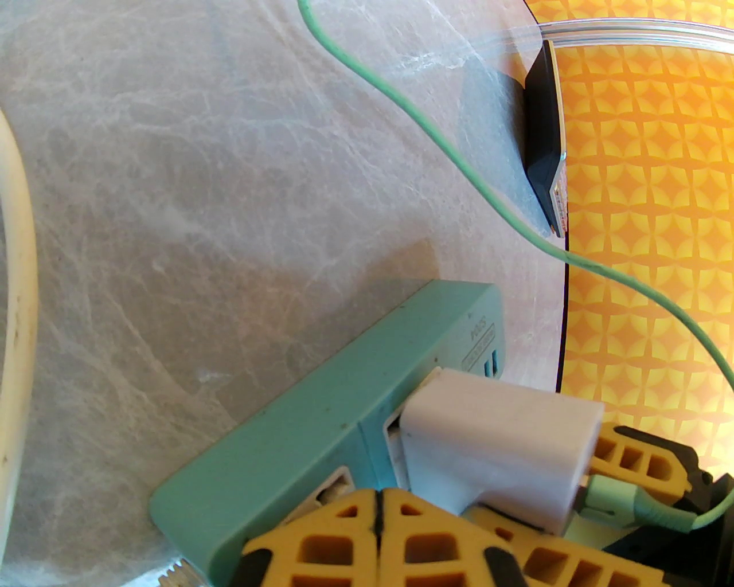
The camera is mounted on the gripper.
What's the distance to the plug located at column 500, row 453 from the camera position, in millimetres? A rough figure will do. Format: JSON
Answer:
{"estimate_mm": 82}
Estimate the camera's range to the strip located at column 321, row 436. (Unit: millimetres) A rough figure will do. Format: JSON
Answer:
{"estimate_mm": 92}
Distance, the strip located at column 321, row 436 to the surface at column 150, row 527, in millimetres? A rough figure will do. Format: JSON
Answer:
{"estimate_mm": 57}
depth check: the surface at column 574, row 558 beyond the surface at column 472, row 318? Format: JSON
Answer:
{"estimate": false}
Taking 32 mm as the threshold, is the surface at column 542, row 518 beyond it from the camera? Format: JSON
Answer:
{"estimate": true}
